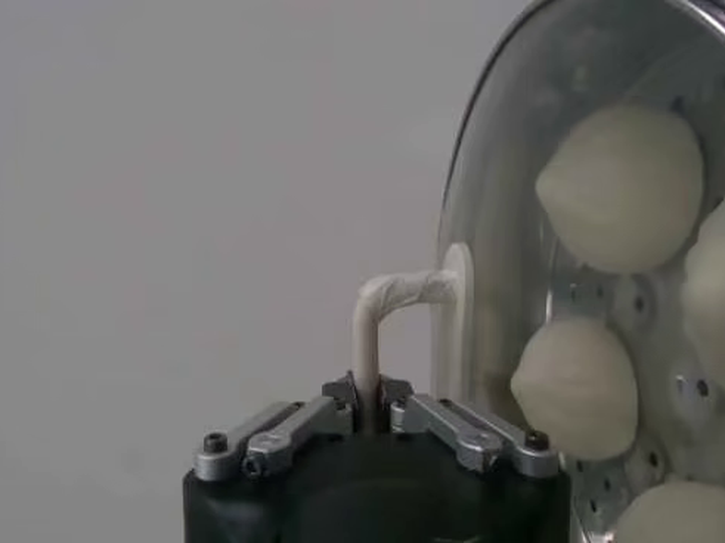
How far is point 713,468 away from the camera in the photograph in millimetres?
202

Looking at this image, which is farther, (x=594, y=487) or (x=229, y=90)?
(x=229, y=90)

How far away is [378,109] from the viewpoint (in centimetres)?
47.2

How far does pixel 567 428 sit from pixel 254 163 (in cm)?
34.7

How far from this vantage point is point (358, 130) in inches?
18.50

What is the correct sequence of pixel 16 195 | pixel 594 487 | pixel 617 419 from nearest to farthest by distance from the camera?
pixel 617 419
pixel 594 487
pixel 16 195

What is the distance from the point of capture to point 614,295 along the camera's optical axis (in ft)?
0.840

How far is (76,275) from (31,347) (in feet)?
0.257

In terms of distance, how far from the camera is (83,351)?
0.439 m

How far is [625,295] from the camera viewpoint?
24.9 centimetres

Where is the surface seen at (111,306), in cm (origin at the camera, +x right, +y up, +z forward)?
(-23.7, -3.3, 44.3)

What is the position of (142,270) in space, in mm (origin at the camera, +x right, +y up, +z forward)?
(-208, 1, 447)

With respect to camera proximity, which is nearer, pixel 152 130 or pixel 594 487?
pixel 594 487

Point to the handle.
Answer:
(396, 291)

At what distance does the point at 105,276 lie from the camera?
1.449 ft

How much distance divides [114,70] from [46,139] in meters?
0.090

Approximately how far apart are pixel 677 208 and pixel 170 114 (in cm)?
40.9

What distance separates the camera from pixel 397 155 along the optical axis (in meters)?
0.475
